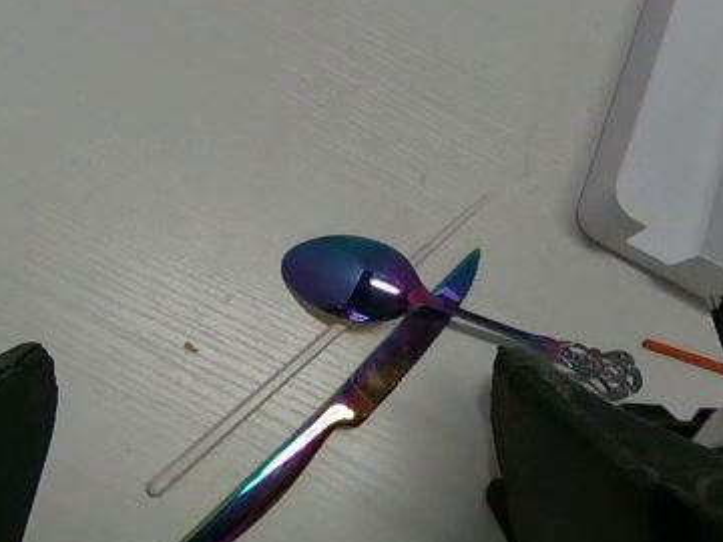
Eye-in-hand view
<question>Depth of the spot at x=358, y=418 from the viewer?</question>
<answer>~38.0 centimeters</answer>
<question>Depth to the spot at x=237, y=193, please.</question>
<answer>~39.2 centimeters</answer>
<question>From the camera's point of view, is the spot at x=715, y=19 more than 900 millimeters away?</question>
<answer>No</answer>
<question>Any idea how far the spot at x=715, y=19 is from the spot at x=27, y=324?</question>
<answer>~45.3 centimeters</answer>
